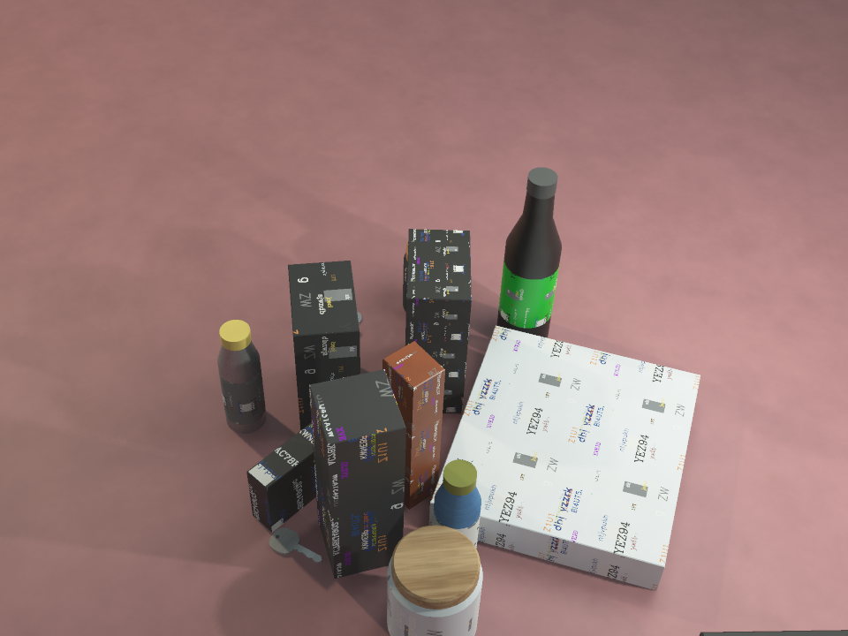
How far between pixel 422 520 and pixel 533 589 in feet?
0.425

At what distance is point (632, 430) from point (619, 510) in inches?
3.95

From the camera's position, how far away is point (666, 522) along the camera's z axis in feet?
3.578

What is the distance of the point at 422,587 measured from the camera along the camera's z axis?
37.93 inches

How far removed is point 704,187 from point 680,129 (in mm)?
127

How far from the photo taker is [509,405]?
118.6 cm

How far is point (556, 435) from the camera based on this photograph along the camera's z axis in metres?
1.160

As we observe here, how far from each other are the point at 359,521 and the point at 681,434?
0.355 m

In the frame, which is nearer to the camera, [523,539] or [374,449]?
[374,449]

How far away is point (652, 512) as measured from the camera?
3.602ft

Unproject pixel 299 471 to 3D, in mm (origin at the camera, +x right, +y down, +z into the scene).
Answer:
(-120, 147, 1095)

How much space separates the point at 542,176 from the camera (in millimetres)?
1150

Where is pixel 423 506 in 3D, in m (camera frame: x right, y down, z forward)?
(0.000, 0.190, 1.147)

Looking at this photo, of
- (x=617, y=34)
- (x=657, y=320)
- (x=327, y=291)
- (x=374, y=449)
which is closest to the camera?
(x=374, y=449)

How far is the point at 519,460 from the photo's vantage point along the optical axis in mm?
1136

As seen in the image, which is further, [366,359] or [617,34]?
[617,34]

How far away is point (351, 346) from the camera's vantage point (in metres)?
1.109
